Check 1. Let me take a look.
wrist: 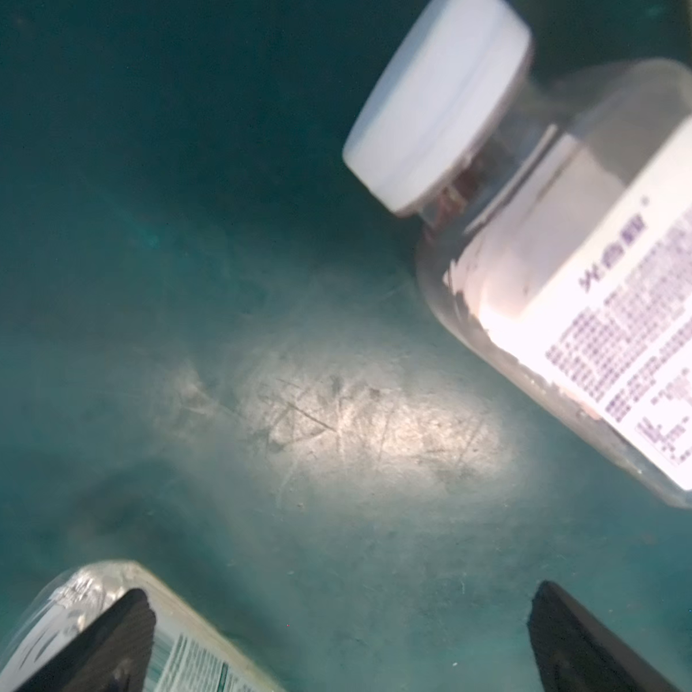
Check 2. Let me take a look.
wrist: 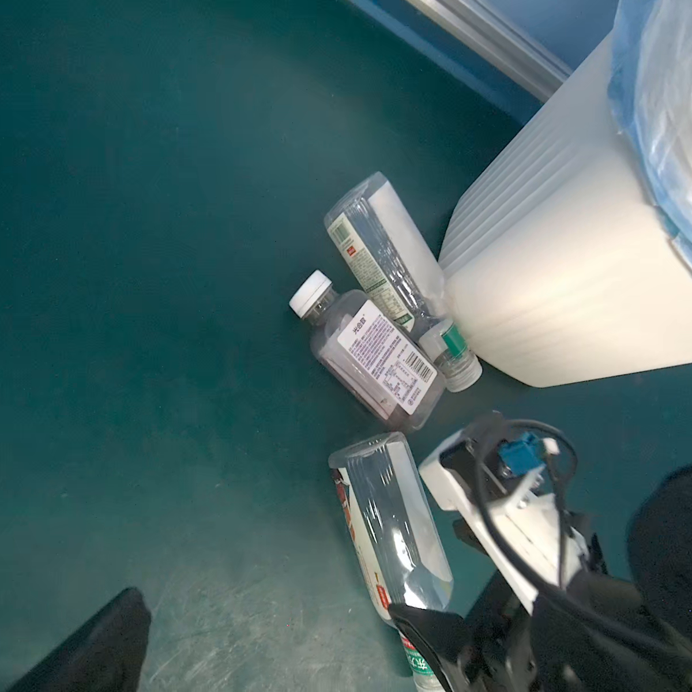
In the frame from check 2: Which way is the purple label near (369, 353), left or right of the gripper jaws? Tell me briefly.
Easy: right.
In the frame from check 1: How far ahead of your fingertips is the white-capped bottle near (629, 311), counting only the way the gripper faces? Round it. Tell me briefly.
Close to 1 inch.
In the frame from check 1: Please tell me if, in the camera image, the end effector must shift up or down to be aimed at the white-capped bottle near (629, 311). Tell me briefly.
Direction: up.
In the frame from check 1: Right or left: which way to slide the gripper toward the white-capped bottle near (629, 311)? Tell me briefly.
Hmm, right.
